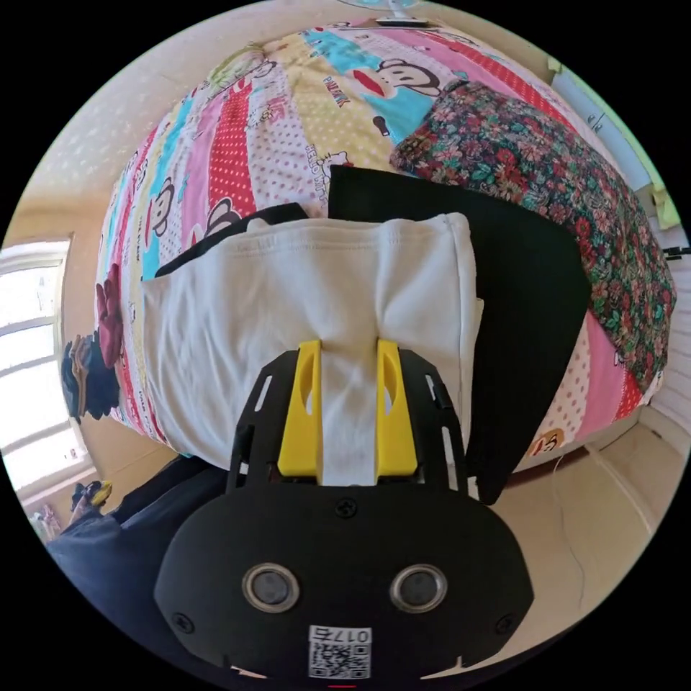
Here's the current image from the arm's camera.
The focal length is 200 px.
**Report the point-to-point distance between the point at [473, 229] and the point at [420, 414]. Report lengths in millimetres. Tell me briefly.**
About 162 mm, straight-line.

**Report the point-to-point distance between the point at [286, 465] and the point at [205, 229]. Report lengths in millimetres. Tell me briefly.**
About 390 mm, straight-line.

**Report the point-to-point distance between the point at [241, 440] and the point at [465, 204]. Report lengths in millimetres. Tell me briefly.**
About 228 mm, straight-line.

